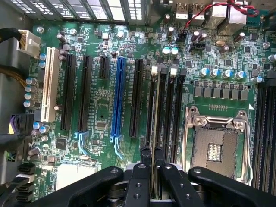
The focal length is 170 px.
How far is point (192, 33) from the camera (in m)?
0.198
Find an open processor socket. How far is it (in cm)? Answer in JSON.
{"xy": [215, 146], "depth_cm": 19.4}
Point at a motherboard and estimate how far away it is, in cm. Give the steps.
Pixel: (99, 129)
Opposite edges: (26, 110), (255, 104)
Apparent span = sqrt((255 - 26)**2 + (110 - 104)**2) = 229 px
Real span ~ 27.3 cm
Distance = focal length * real span / apparent span = 170 * 27.3 / 229 = 20.3 cm
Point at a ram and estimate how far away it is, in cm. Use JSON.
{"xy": [154, 112], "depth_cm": 19.4}
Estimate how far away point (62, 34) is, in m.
0.205
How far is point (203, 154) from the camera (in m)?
0.194
